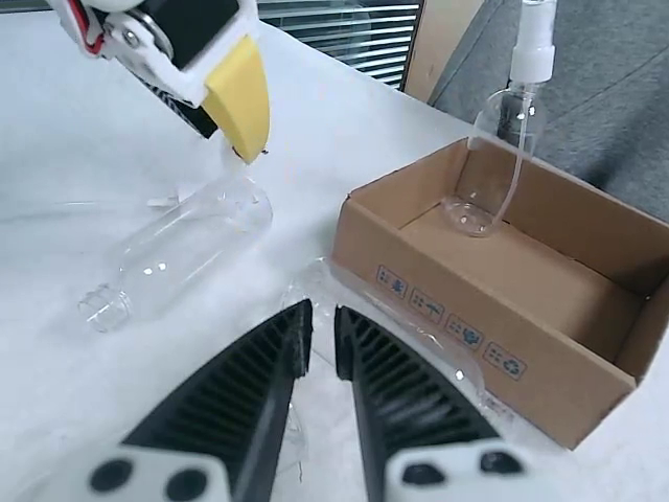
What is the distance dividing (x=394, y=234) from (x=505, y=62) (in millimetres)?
283

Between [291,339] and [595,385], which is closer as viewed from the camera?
[291,339]

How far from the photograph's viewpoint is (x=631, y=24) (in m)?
0.341

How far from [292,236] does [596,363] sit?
185 millimetres

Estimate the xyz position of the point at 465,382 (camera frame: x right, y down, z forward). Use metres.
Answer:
(0.058, 0.063, 0.227)

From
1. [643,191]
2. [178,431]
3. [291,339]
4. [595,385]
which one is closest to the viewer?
[178,431]

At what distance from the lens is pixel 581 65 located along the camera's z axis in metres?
0.378

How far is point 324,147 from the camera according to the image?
0.397 meters

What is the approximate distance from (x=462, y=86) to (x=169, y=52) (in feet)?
1.249

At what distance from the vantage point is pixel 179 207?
0.306m

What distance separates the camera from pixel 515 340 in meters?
0.207

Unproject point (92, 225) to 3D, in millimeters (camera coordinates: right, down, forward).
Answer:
(-149, -15, 279)

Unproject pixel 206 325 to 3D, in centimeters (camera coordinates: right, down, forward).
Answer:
(-7.0, 3.8, 23.9)

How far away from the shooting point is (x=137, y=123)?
37.4 cm

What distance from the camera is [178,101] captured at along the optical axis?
22.0 cm

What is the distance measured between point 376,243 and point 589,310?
149mm

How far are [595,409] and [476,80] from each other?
0.345m

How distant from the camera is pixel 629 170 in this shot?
1.253ft

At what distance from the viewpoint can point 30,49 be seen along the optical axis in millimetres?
440

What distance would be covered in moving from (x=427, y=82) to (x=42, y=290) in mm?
866

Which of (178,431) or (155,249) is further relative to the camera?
(155,249)

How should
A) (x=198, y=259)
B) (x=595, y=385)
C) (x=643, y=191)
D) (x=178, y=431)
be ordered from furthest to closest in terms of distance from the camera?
(x=643, y=191), (x=198, y=259), (x=595, y=385), (x=178, y=431)

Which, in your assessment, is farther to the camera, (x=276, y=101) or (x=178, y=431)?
(x=276, y=101)
